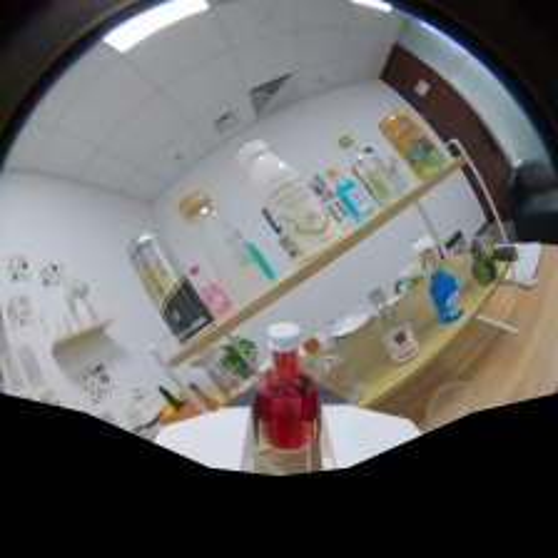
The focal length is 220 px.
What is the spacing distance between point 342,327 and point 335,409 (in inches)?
22.99

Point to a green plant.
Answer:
(484,260)

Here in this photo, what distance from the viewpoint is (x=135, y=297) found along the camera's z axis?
47.38 inches

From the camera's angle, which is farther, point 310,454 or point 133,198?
point 133,198

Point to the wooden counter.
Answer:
[511, 362]

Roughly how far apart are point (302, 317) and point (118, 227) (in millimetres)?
1845

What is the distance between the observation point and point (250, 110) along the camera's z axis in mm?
1686

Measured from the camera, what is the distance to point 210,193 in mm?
2037

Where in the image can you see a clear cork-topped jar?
(222, 247)

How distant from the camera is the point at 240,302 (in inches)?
8.99

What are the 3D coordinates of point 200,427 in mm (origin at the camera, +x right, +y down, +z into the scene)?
(-32, 61, 70)

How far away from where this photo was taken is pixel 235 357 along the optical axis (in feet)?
4.57

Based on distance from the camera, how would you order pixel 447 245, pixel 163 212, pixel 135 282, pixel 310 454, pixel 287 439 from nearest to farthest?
pixel 287 439, pixel 310 454, pixel 447 245, pixel 135 282, pixel 163 212

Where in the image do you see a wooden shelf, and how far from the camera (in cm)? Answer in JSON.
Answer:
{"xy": [349, 237], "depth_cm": 19.0}

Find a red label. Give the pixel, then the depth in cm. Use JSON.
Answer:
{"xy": [397, 337], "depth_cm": 21.2}

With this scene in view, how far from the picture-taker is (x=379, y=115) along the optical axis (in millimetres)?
1797

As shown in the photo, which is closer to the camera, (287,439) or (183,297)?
(287,439)

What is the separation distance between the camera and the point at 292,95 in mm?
1720

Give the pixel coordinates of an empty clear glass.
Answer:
[449, 402]

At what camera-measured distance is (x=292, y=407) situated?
92mm

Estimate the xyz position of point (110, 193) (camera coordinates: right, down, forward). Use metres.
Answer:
(-1.550, -0.808, 1.415)

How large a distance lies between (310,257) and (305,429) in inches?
6.39

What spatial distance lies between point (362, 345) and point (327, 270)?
67.61 inches
